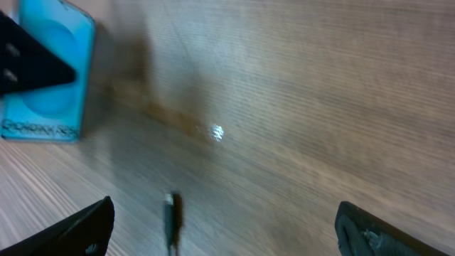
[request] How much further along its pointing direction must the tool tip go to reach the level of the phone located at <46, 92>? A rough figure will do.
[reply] 14 cm
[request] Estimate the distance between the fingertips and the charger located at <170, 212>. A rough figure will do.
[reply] 11 cm
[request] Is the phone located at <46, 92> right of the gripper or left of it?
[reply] Left
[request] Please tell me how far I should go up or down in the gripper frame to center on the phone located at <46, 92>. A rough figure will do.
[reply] Up by 1 cm
